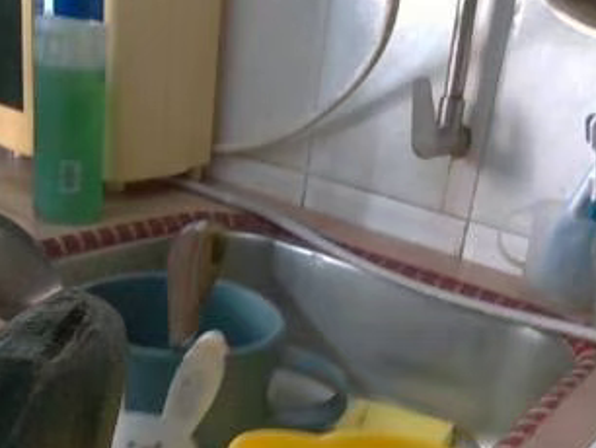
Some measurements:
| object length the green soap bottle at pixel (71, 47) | 0.17 m |
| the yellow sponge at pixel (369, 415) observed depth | 0.70 m |
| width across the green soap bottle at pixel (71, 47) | 0.06 m |
